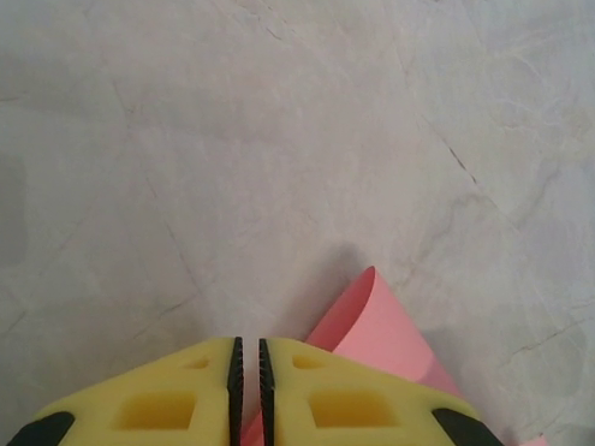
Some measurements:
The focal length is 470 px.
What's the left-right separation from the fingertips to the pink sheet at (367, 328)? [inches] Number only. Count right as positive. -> 1.1
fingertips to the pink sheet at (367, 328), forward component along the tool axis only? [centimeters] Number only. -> 1.8
